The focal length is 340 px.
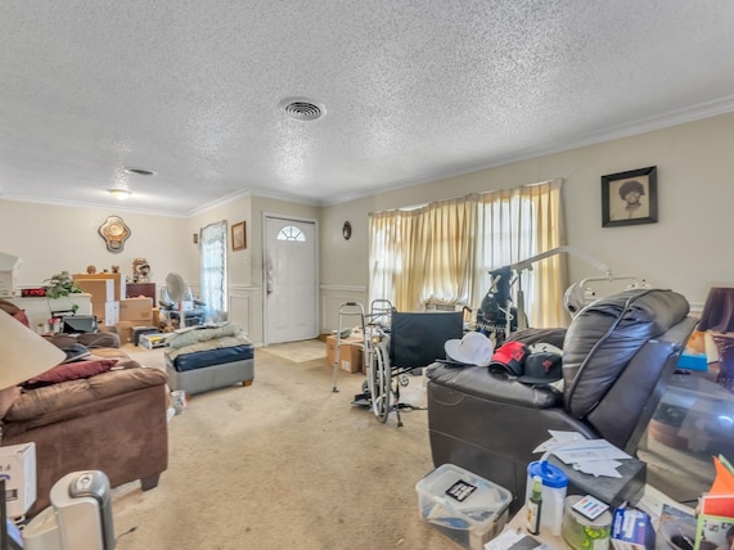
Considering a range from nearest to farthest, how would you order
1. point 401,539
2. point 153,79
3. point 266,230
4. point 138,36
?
point 401,539 → point 138,36 → point 153,79 → point 266,230

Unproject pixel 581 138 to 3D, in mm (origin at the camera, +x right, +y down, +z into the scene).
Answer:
(1938, -1234, 3064)

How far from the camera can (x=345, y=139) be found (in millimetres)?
3173

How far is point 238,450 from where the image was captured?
2.31 m

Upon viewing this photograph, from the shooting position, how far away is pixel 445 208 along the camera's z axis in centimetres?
415

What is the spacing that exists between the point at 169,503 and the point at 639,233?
12.4 ft

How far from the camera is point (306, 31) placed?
1.76m

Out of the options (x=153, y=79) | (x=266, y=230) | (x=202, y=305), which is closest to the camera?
(x=153, y=79)

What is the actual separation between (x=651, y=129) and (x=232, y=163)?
13.1 feet

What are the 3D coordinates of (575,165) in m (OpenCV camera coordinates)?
(1.95, -1.03, 3.18)

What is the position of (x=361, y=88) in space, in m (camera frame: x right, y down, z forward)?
(-0.03, -1.24, 2.28)

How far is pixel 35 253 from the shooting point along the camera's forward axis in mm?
5705

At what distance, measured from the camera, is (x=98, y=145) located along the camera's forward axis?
337cm

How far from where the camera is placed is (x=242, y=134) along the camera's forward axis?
306cm

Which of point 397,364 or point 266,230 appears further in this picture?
point 266,230

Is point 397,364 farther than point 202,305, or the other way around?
point 202,305

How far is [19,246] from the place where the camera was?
557 cm

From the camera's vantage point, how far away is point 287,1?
1.56 m

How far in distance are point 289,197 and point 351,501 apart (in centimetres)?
459

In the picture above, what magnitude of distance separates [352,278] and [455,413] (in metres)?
3.91

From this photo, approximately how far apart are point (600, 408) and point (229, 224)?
222 inches

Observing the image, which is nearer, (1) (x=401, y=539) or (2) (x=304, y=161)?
(1) (x=401, y=539)

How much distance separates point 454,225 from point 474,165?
2.32 feet
